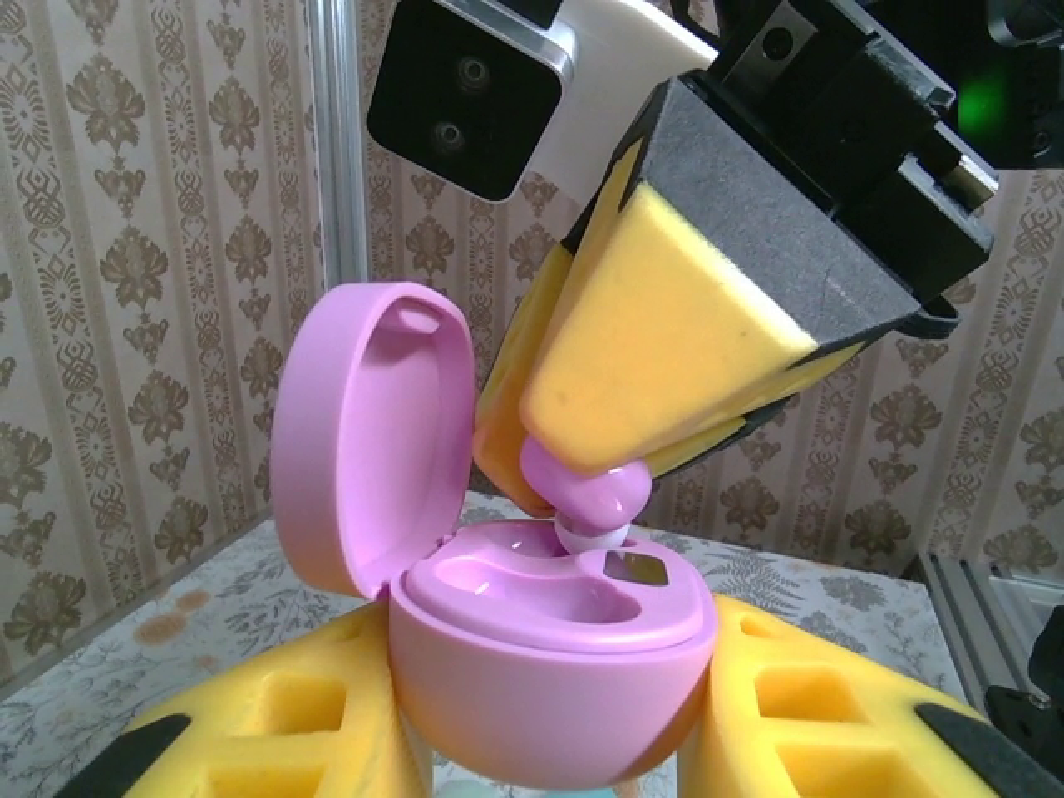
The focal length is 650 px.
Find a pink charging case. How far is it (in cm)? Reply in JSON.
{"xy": [549, 665], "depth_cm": 6.0}
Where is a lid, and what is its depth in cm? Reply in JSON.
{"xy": [371, 461], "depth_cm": 8.9}
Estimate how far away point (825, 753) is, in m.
0.055
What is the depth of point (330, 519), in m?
0.065
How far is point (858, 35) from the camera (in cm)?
11.8
